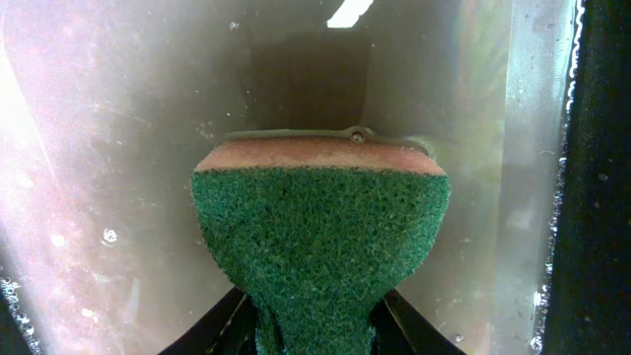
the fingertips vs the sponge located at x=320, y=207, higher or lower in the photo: lower
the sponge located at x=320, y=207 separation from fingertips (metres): 0.039
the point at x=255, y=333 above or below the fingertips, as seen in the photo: below
